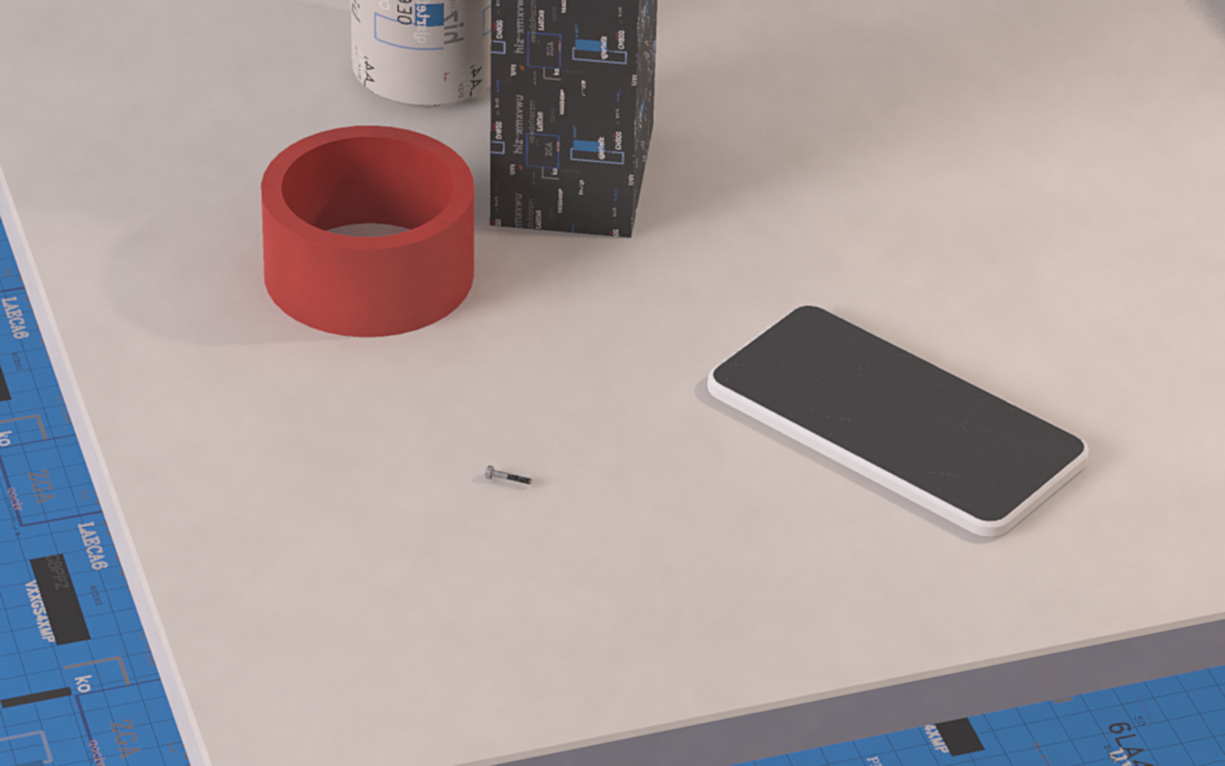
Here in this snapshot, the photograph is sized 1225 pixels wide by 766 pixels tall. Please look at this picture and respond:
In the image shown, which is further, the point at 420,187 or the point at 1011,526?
the point at 420,187

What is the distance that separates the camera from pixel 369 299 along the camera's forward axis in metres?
1.891

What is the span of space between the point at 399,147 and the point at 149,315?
13.5 cm

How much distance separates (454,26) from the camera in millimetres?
2012

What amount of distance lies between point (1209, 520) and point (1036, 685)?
4.57 inches

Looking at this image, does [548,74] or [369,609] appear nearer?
[369,609]

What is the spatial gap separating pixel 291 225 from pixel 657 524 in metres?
0.218

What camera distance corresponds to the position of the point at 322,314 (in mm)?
1900

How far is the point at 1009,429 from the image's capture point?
1.850 meters

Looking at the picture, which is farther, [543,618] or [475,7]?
[475,7]

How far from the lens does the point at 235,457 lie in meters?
1.837

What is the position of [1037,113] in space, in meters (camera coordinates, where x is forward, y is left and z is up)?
(2.052, -0.201, 0.127)

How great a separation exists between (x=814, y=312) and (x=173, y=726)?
3.583ft

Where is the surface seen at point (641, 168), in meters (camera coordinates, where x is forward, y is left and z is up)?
(1.988, -0.013, 0.098)

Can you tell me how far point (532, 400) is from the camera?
1.871m

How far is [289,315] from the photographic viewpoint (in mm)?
1914

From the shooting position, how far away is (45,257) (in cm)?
194.5
